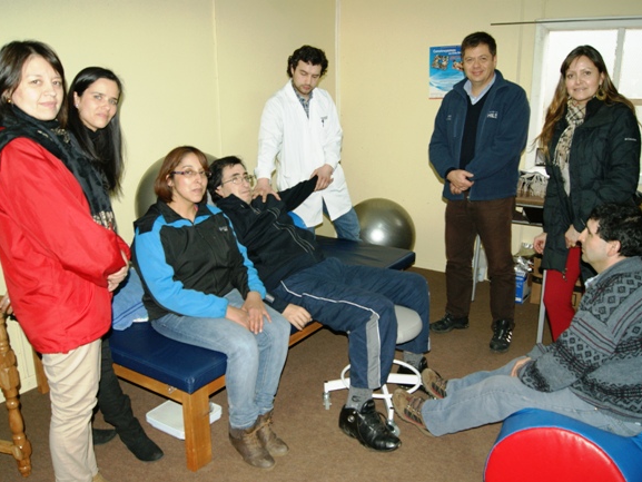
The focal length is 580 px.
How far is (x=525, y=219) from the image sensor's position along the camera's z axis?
12.8 ft

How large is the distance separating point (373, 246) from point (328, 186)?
0.47 metres

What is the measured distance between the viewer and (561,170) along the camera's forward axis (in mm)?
2772

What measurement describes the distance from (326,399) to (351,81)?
3.04 m

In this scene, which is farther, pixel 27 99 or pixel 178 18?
pixel 178 18

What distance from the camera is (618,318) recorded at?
178 cm

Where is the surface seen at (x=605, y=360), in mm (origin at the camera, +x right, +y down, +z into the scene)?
(893, 373, 1815)

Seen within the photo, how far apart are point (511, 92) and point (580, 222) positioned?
2.69ft

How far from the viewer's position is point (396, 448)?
2.37 meters

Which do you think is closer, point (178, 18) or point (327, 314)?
point (327, 314)

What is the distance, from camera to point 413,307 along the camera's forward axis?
2.74 metres

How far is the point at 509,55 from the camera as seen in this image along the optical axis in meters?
4.15

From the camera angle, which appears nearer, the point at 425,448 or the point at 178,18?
the point at 425,448

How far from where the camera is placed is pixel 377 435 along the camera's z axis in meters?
2.35

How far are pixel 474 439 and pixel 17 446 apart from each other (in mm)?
1833

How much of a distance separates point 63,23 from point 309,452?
237 cm

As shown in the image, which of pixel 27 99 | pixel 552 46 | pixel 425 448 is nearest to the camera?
pixel 27 99

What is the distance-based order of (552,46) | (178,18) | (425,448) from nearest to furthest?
1. (425,448)
2. (178,18)
3. (552,46)

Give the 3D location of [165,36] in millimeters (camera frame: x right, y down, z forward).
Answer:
(-921, -1210, 3395)

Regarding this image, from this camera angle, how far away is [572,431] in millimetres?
1795

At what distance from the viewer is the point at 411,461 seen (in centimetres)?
231

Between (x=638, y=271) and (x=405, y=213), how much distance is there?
2387mm

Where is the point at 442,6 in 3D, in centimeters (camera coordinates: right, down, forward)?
(91, -176, 431)
